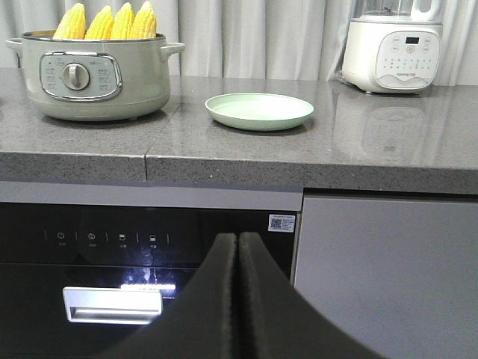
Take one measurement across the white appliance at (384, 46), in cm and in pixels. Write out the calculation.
Real size ≈ 21.8 cm
Edges: (346, 46), (439, 46)
Size in the image = 439 − 346 = 93 px
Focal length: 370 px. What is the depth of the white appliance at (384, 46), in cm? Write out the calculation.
Depth = focal length × real size / size in the image = 370 × 21.8 / 93 = 86.7 cm
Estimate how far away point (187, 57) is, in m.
1.094
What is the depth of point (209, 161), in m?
0.515
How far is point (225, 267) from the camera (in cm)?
9.3
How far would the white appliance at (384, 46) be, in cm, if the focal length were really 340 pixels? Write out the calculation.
Depth = focal length × real size / size in the image = 340 × 21.8 / 93 = 79.7 cm
